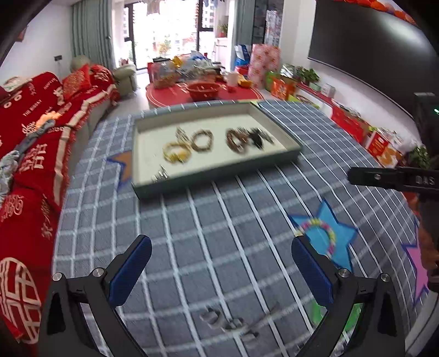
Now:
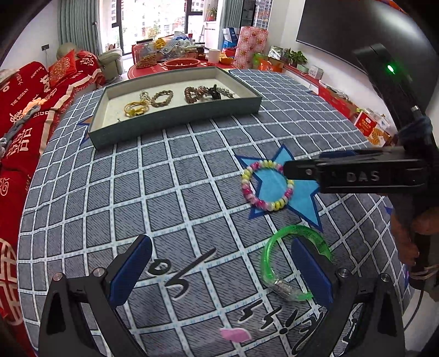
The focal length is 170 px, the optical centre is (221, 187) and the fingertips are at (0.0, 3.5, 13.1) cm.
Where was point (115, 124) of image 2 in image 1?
[164, 178]
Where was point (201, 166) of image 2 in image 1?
[259, 227]
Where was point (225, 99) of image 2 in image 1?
[271, 150]
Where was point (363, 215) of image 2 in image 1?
[383, 256]
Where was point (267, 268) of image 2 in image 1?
[317, 313]
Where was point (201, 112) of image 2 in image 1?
[251, 165]
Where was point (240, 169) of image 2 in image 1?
[292, 228]
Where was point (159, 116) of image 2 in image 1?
[209, 170]
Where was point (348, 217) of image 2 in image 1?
[372, 260]
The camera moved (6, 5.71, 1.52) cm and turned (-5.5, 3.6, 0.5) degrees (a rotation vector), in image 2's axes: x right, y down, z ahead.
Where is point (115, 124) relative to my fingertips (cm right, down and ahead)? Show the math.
Match in image 1: (164, 178)
Lens distortion: too large to triangulate
Depth by eye: about 19.0 cm
Right of the camera: about -14.8 cm
Down from the camera: about -8.8 cm
Offset = (right, down, depth) - fingertips = (-14.8, -8.8, 19.0) - (0.0, 3.5, 13.1) = (-14.8, -12.3, 5.9) cm
If I closed now, would that point be between the fingertips? no
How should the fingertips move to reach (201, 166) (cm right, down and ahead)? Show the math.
Match in image 1: (259, 227)
Lens distortion: small
Without the rotation = (259, 227) rotated by (5.5, -3.6, -0.5) degrees = (248, 209)
Disparity in x = 248 - 201 = 47 px
Pixels from centre = 248 - 221 = 27 px
Depth = (focal length * move right - pixels from centre * move ahead) / disparity = (170 * 6 - 27 * 1.52) / 47 = (1020 - 41.04) / 47 = 978.96 / 47 = 20.8 cm
Right of the camera = (x - centre x) * depth / focal length = (201 - 221) * 20.8 / 170 = -2.4 cm
Down from the camera = (y - centre y) * depth / focal length = (166 - 187) * 20.8 / 170 = -2.6 cm
Offset = (right, down, depth) - fingertips = (-2.4, -2.6, 20.8) - (0.0, 3.5, 13.1) = (-2.4, -6.1, 7.7) cm
If I closed now, would that point be between the fingertips? no
